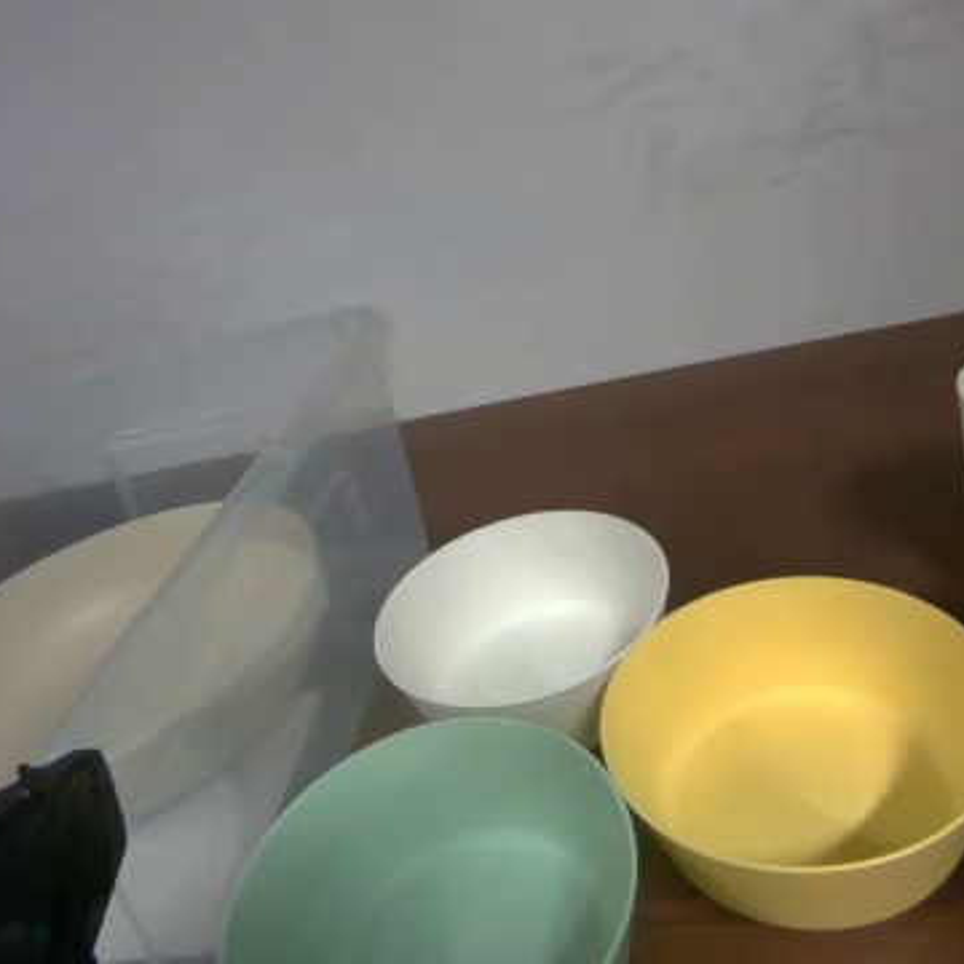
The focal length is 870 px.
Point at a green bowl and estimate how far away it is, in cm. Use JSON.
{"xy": [445, 858], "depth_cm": 29.6}
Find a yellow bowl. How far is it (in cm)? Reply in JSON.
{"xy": [807, 705], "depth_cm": 31.7}
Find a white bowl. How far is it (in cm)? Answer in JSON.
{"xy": [510, 619], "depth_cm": 40.2}
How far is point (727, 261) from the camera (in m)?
0.575
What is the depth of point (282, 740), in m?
0.322
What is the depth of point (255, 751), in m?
0.302
